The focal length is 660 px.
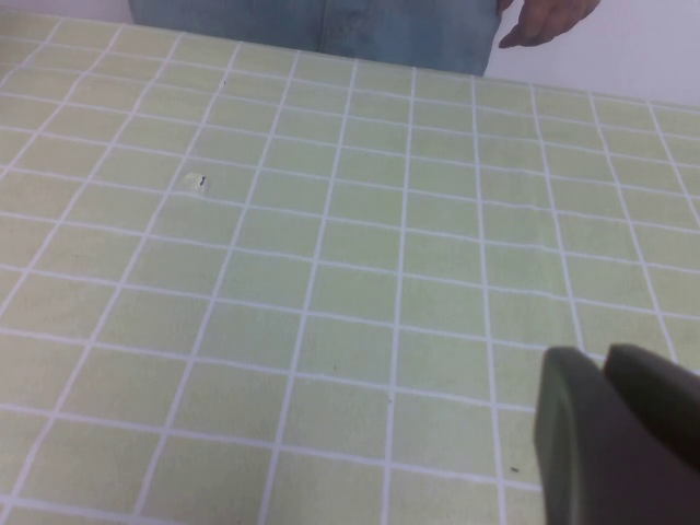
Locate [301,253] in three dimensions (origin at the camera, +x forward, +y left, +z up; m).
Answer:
(0.473, 0.028, 0.012)

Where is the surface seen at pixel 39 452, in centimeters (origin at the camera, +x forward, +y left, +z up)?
(34.5, 15.6, -9.5)

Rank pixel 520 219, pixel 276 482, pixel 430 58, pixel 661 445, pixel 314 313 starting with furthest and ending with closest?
1. pixel 430 58
2. pixel 520 219
3. pixel 314 313
4. pixel 276 482
5. pixel 661 445

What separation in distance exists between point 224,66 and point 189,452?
1.400 feet

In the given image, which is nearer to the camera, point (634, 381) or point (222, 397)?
point (634, 381)

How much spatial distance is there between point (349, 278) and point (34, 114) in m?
0.311

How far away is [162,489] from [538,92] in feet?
1.819

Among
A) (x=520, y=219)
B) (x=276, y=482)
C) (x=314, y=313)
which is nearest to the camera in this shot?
(x=276, y=482)

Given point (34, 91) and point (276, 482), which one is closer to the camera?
point (276, 482)

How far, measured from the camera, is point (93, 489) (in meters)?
0.335

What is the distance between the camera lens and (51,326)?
0.403 m

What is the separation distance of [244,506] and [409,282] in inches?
7.65

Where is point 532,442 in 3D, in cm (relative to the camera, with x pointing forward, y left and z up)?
(38.2, -11.0, -10.0)

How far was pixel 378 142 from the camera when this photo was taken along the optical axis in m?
0.589

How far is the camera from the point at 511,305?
18.02 inches

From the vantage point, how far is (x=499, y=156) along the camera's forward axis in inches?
23.40

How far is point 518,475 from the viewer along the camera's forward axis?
0.366 m

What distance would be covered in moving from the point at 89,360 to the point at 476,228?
11.70 inches

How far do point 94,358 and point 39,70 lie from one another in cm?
34.6

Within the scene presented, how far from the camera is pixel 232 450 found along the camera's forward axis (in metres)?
0.358

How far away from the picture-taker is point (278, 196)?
20.36 inches

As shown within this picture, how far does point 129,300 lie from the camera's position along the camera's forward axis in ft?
1.392

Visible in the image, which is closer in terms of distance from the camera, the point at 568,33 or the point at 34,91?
the point at 34,91
